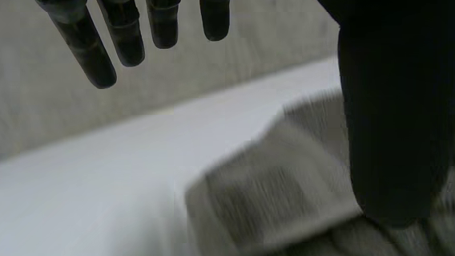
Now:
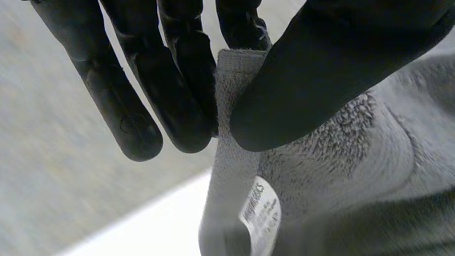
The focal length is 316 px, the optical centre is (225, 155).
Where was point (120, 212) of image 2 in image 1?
[134, 110]
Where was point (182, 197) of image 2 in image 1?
[200, 107]
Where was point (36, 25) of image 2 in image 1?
out of view
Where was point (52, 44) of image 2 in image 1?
out of view
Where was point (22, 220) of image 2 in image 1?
[33, 95]
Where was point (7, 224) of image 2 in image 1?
[18, 96]
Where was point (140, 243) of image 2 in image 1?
[149, 142]
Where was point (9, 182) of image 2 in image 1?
[23, 52]
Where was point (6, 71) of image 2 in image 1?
out of view
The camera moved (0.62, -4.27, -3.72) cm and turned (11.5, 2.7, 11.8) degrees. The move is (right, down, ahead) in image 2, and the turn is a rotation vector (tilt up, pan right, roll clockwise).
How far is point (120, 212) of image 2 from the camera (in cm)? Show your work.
In image 1: (134, 110)
Lens distortion: small
With the camera's turn undone = (134, 110) rotated by (-11.5, -2.7, -11.8) degrees = (117, 194)
Disparity in y = 194 - 212 = -18 px
Pixels from centre = 194 - 155 = 39 px
Depth = (focal length * move down - pixels from centre * move ahead) / disparity = (316 * (-4.27) - 39 * (-3.72)) / (-18) = (-1349.32 - (-145.08)) / (-18) = -1204.24 / (-18) = 66.9 cm
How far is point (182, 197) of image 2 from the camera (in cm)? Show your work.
In image 1: (200, 107)
Lens distortion: small
With the camera's turn undone = (200, 107) rotated by (-11.5, -2.7, -11.8) degrees = (183, 178)
Disparity in y = 178 - 197 = -19 px
Pixels from centre = 178 - 155 = 23 px
Depth = (focal length * move down - pixels from centre * move ahead) / disparity = (316 * (-4.27) - 23 * (-3.72)) / (-19) = (-1349.32 - (-85.56)) / (-19) = -1263.76 / (-19) = 66.5 cm
